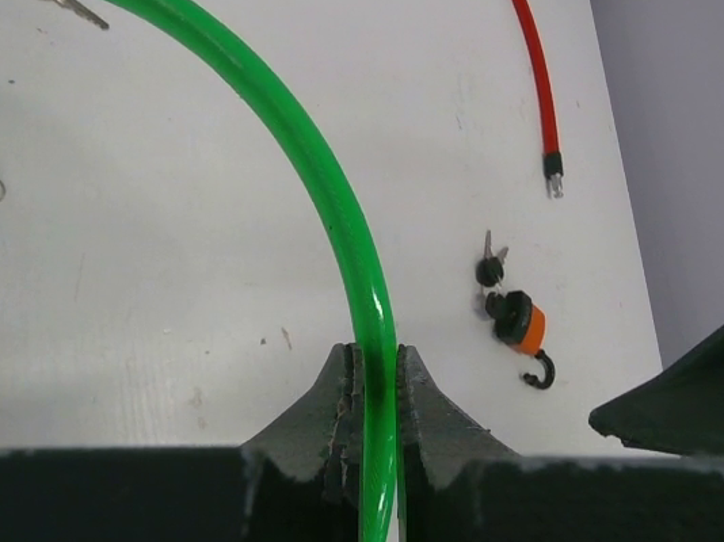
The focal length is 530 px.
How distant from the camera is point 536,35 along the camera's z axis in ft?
1.893

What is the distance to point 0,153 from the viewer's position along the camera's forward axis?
0.894 feet

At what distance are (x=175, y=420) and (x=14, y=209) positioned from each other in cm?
13.5

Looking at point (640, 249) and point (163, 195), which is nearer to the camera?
point (163, 195)

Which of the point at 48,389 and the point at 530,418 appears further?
the point at 530,418

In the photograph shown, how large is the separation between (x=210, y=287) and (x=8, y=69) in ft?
0.495

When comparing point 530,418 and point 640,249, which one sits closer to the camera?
point 530,418

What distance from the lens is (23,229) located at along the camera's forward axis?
27.1cm

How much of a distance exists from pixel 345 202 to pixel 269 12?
0.987 ft

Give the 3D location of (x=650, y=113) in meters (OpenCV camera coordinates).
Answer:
(0.368, -0.202, 0.668)

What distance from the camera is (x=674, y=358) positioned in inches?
24.83

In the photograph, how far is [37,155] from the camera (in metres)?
0.281

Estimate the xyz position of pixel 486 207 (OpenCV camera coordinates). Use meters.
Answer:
(0.113, -0.057, 0.480)

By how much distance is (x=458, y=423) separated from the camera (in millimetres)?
88

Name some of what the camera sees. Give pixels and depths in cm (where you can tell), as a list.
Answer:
- orange padlock (526, 327): 44.2 cm
- black key (490, 268): 45.0 cm
- cable (342, 235)

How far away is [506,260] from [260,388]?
263 mm

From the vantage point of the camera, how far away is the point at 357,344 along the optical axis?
0.140 metres

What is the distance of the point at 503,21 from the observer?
0.562 meters
